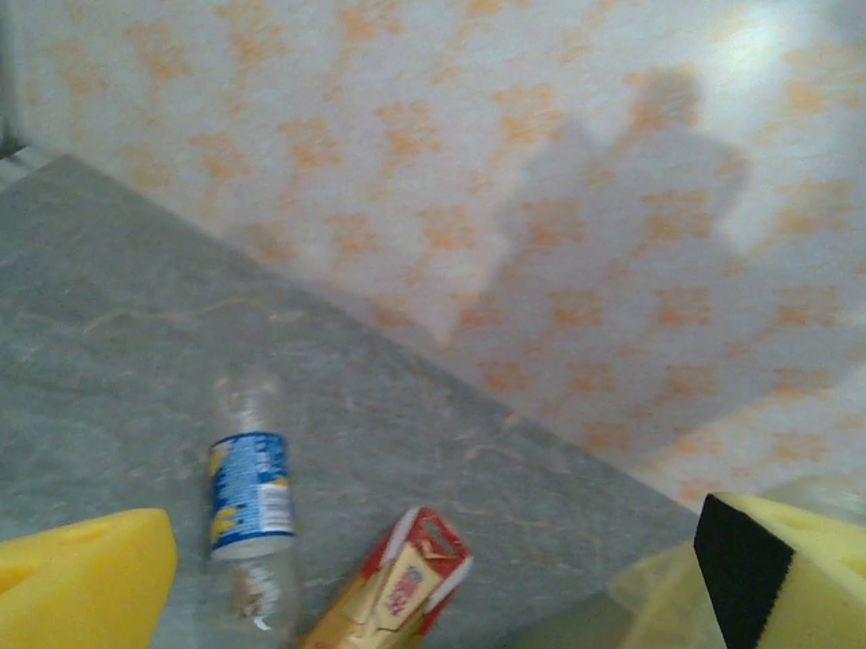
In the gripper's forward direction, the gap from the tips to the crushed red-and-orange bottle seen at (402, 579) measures 19 centimetres.
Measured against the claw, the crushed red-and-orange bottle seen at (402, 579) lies left.
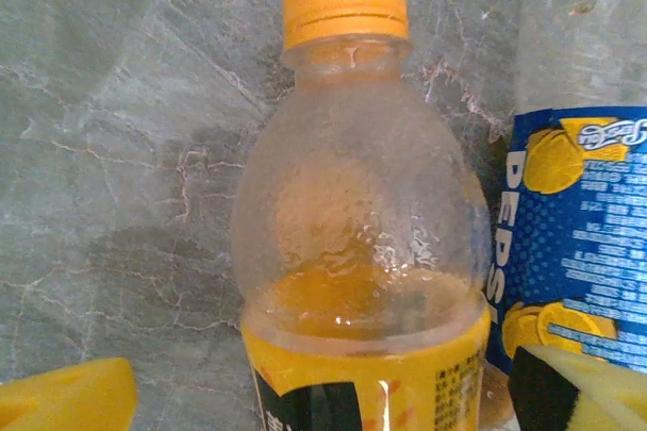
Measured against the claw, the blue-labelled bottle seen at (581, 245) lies right.
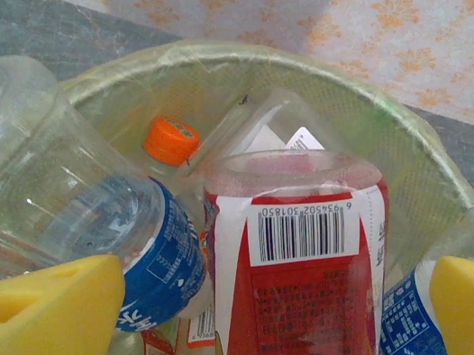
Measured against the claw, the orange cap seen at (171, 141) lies left.
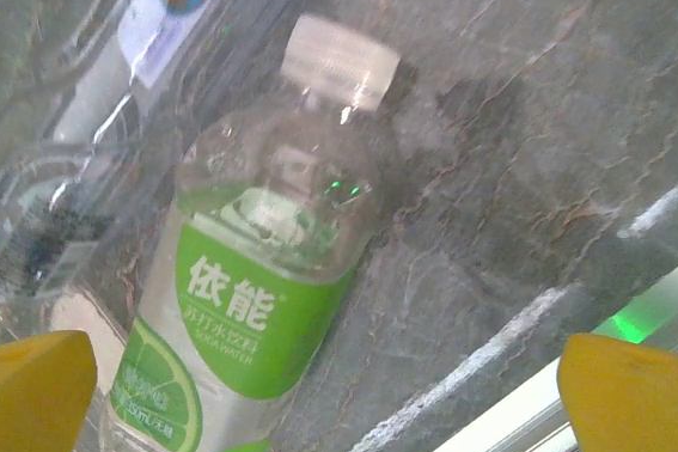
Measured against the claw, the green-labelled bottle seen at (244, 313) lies left.
